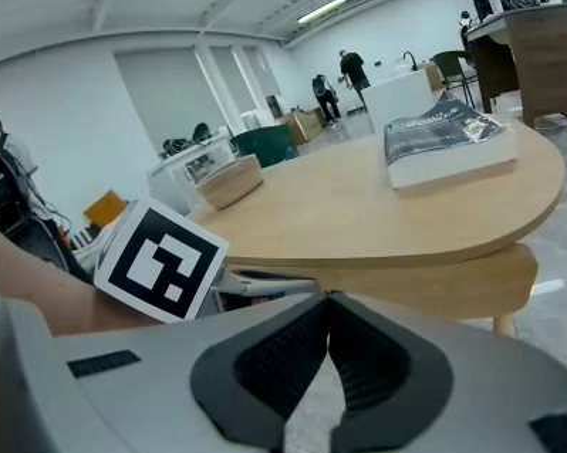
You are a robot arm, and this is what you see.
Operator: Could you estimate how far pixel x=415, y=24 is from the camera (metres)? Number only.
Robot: 2.76
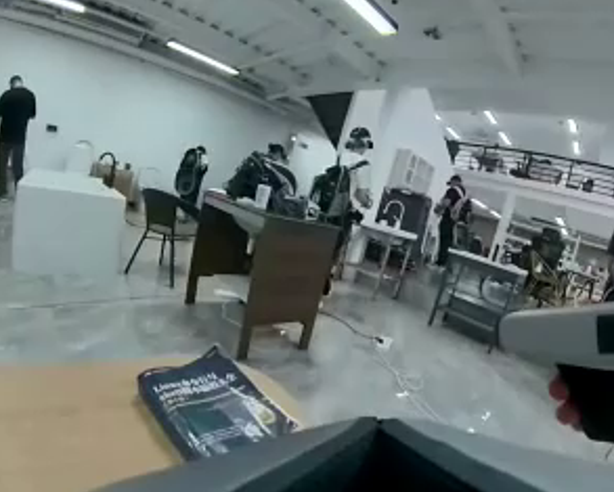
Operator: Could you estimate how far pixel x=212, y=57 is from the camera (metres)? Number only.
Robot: 4.44
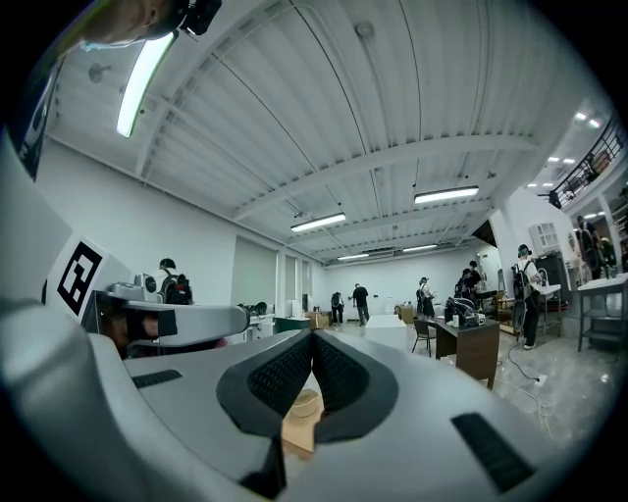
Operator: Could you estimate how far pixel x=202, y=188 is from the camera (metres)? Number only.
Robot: 2.09
